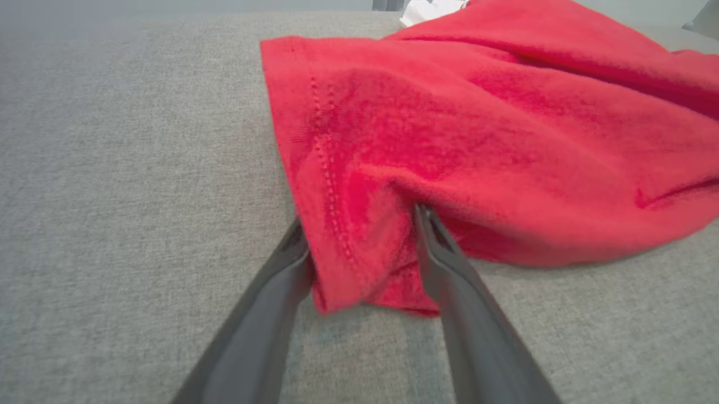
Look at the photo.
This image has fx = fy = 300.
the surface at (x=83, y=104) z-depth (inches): 6.2
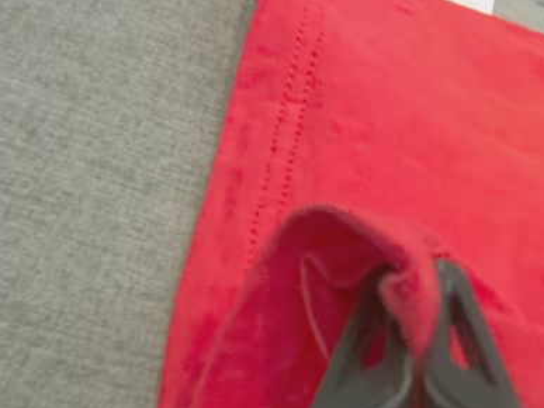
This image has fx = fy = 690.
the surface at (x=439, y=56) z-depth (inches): 8.3
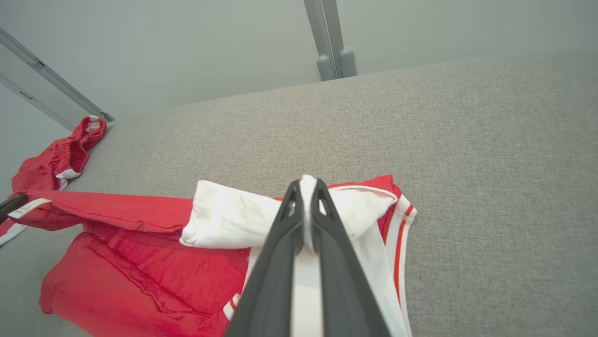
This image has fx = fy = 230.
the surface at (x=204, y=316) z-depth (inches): 7.9
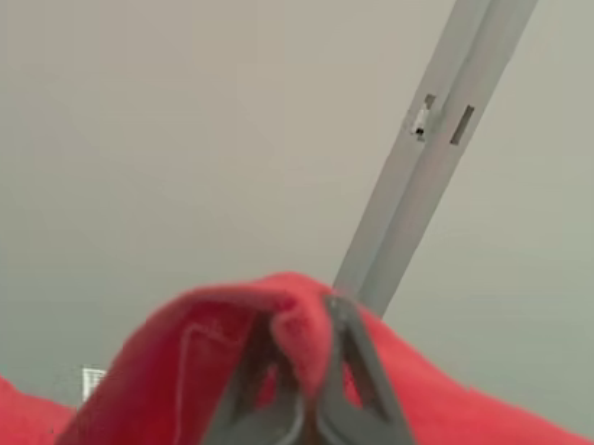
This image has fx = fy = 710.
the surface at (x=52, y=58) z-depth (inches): 16.4
